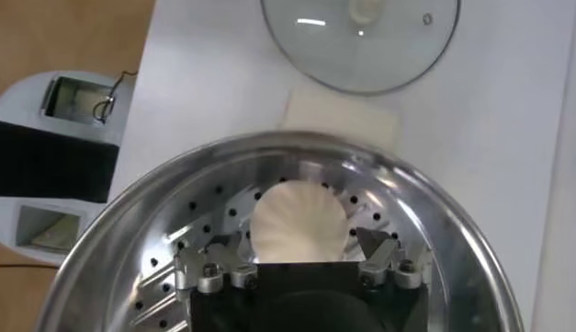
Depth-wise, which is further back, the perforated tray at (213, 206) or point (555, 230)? Point (555, 230)
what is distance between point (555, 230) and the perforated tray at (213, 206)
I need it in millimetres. 456 millimetres
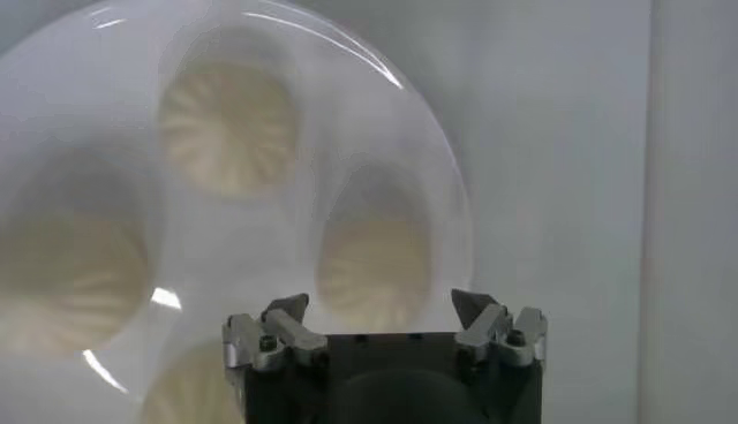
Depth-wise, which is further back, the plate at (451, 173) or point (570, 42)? Point (570, 42)
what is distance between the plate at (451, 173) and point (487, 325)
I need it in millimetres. 133 millimetres
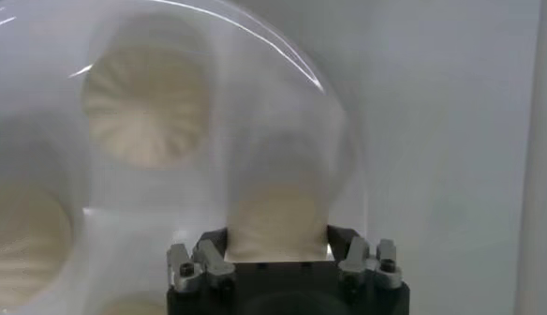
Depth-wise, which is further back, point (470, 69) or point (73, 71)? Point (470, 69)
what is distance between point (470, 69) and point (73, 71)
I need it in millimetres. 329 millimetres
